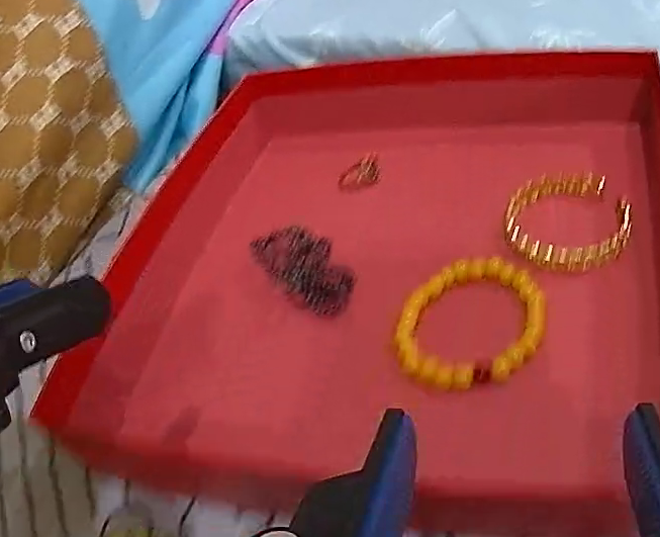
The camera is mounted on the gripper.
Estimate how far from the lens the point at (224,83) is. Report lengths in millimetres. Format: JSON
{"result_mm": 485}
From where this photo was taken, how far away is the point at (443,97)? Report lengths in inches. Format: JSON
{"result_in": 13.4}
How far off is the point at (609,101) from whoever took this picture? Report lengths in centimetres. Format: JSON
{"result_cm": 30.5}
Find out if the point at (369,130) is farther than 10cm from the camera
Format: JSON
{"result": true}
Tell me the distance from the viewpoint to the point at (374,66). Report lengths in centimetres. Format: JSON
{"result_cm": 34.0}
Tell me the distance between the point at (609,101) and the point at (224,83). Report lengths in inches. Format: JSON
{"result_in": 11.9}
